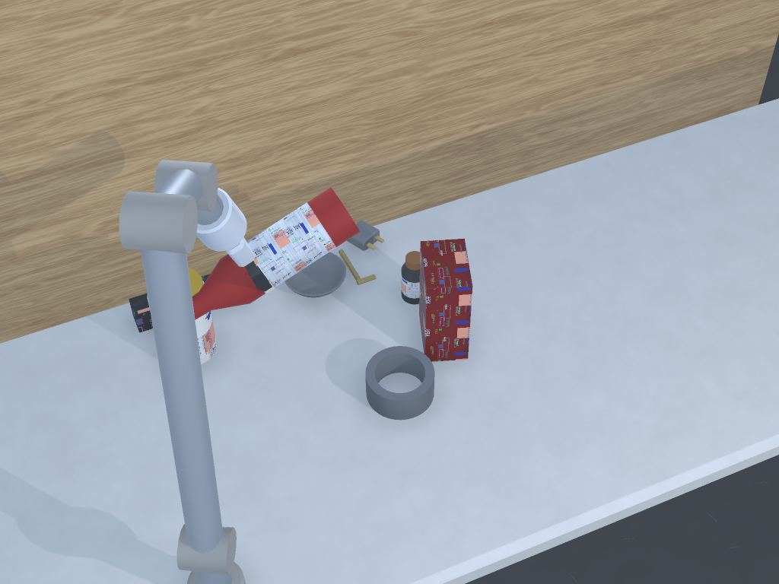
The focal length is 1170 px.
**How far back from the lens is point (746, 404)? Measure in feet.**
5.8

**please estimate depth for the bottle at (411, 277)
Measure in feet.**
6.1

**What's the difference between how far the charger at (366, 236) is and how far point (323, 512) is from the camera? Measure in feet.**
1.1

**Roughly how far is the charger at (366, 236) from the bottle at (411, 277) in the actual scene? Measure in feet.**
0.5

